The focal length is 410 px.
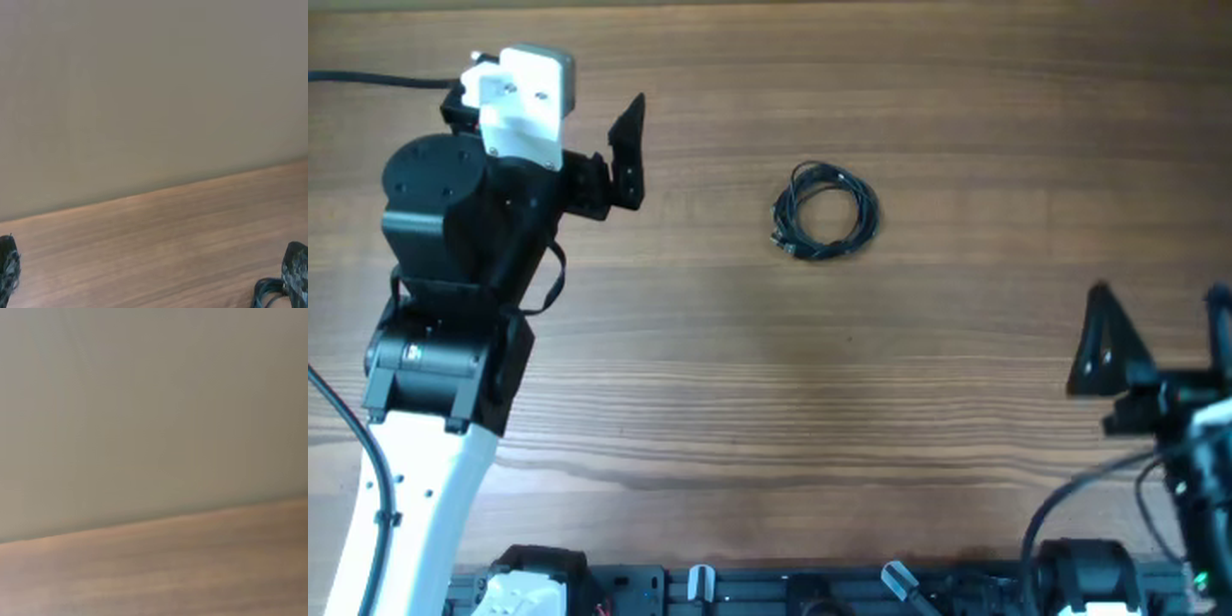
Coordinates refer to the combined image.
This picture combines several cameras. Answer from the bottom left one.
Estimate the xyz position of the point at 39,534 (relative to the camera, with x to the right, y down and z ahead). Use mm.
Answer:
(-229, 147, 845)

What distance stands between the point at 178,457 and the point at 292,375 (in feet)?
0.772

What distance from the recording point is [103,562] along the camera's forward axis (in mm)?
713

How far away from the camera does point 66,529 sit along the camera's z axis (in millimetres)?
832

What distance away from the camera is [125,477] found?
0.758 m

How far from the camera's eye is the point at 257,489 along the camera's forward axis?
740mm

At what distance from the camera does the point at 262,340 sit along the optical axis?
0.610 meters

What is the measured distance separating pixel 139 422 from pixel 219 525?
0.745 feet

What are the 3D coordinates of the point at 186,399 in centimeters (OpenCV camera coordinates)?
(5.4, -10.3, 67.1)

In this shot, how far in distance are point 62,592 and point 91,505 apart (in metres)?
0.180

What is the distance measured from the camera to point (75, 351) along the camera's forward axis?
651mm

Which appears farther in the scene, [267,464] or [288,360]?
[267,464]

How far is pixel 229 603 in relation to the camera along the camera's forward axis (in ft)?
1.848

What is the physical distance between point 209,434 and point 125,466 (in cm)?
16.2

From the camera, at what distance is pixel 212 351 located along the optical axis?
0.627 m

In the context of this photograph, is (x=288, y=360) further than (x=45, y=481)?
No

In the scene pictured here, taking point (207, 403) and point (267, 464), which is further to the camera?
point (267, 464)

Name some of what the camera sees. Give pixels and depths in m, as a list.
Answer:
- plain beige wall [186, 389]: 0.662 m
